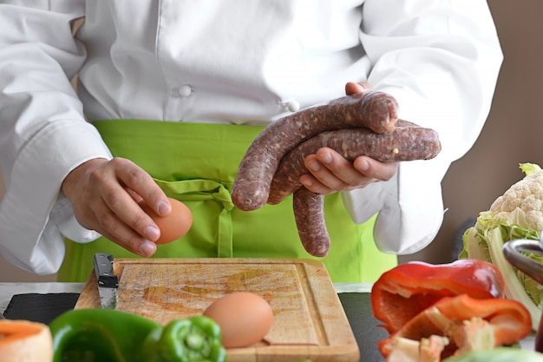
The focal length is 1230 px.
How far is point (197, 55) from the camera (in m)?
1.370
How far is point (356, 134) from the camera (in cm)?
116.3
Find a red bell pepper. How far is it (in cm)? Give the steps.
Position in the image: (460, 327)
Endpoints: (378, 343), (529, 313)
Apparent size = √((529 − 378)² + (343 − 313)²) = 154 px
Actual size ≈ 12.0 cm
Depth = focal length × actual size / apparent size = 1230 × 12.0 / 154 = 95.8 cm
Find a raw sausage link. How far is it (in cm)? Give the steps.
Position in the image: (355, 148)
Endpoints: (275, 174), (435, 132)
Apparent size = √((435 − 275)² + (174 − 132)²) = 165 px
Actual size ≈ 15.6 cm
Depth = focal length × actual size / apparent size = 1230 × 15.6 / 165 = 116.3 cm
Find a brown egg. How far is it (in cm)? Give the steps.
Position in the image: (241, 318)
Endpoints: (204, 312), (271, 324)
Apparent size = √((271 − 204)² + (324 − 312)²) = 68 px
Actual size ≈ 5.7 cm
Depth = focal length × actual size / apparent size = 1230 × 5.7 / 68 = 103.1 cm
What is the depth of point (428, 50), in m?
1.440
